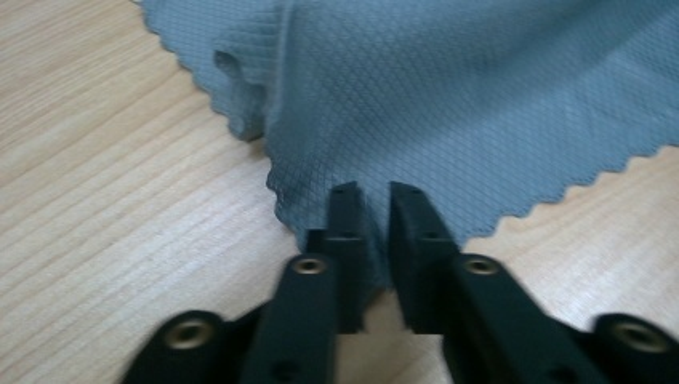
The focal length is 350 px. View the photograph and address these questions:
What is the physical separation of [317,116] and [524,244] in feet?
0.254

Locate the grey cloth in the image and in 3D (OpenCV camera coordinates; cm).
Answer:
(447, 103), at (3.4, -2.8, 10.9)

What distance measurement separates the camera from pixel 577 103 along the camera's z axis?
4.77 inches

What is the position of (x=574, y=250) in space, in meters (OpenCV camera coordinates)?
(0.076, 0.019, 0.111)

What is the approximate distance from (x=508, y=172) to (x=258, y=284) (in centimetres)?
8.4

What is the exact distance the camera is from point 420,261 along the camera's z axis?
2.90 inches

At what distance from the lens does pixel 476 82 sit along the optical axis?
0.115 metres

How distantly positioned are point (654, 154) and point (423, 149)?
8.8 centimetres

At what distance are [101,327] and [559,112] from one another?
0.163m

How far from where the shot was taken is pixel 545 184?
10.2 centimetres

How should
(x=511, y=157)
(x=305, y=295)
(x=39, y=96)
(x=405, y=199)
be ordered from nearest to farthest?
(x=305, y=295)
(x=405, y=199)
(x=511, y=157)
(x=39, y=96)

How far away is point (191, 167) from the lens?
0.403 ft

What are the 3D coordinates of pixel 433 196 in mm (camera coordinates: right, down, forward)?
(27, 1, 102)

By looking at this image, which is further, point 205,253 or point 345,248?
point 205,253

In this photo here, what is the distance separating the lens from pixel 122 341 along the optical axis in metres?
0.102

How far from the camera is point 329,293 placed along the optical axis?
0.064 meters

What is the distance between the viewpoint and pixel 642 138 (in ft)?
0.367

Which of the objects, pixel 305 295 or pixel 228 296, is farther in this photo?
pixel 228 296
